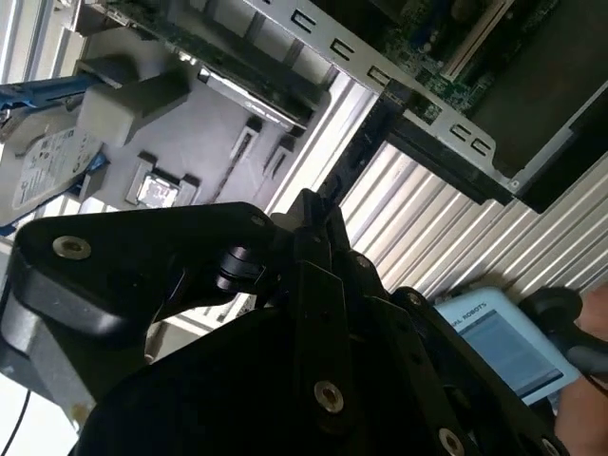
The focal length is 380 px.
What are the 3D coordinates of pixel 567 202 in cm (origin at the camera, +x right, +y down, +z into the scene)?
(28.7, -2.7, 40.4)

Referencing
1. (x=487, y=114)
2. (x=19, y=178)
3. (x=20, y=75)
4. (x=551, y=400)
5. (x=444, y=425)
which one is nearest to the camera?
(x=444, y=425)

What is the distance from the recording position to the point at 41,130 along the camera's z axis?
25.1 centimetres

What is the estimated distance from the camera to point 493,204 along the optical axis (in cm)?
40.4

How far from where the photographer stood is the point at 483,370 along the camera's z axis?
93mm

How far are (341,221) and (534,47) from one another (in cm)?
27.9

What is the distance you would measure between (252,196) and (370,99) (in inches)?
5.96

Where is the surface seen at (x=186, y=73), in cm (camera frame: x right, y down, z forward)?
(-10.5, -13.8, 33.6)

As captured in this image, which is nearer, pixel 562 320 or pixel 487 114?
pixel 487 114

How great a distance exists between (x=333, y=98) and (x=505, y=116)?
14.8cm

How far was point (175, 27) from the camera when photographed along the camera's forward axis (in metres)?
0.29

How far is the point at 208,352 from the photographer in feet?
0.23

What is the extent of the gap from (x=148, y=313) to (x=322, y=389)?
0.113ft

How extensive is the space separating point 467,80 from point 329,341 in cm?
33.0

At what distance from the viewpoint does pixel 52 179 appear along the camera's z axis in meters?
0.30

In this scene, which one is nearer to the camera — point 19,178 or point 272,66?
point 19,178

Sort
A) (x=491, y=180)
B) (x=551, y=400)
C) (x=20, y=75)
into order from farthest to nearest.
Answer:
(x=551, y=400), (x=20, y=75), (x=491, y=180)

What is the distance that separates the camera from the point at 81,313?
0.07 m

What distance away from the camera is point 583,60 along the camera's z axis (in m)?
0.25

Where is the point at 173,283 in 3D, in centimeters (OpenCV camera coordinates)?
(-3.1, 1.4, 9.0)

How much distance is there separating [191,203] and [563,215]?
0.41m

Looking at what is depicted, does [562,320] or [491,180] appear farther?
[562,320]

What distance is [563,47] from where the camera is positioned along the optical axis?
10.79 inches
